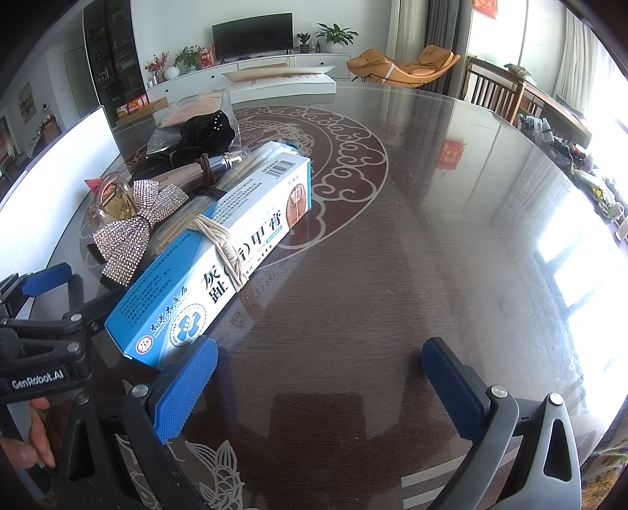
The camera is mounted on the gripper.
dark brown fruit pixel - dark brown fruit not found
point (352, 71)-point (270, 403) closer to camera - point (270, 403)
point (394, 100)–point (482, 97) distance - 82.0 in
